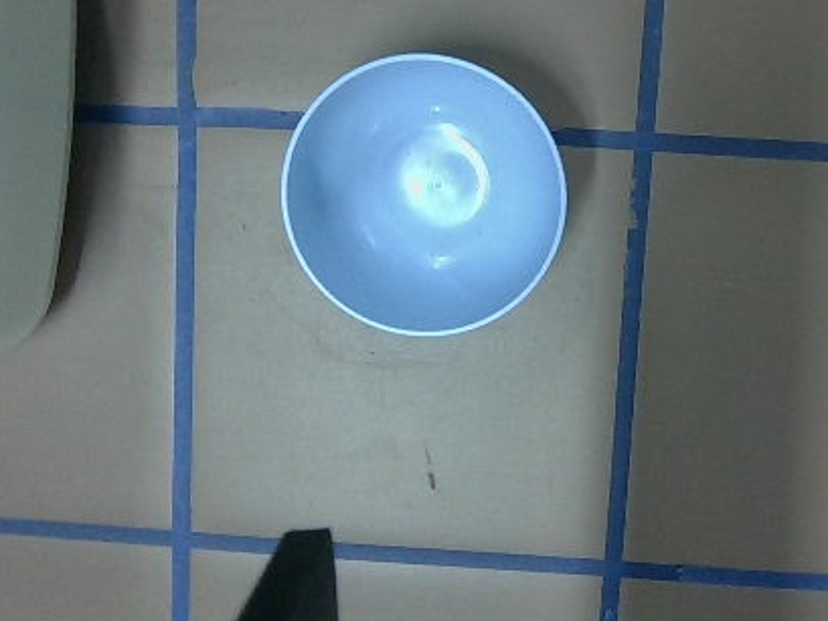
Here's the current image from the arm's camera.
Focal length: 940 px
(1) Based on the wrist camera, what up or down move of the end effector aligns it with the blue bowl at pixel x=422, y=183 in inches?
Solution: up by 1.3 in
(2) Looking at the image, is the blue bowl at pixel x=422, y=183 situated on the gripper's left or right?
Solution: left
(3) How far is the blue bowl at pixel x=422, y=183 beyond where the jaws currently end, along the gripper axis in inches?
Solution: 13.3 in
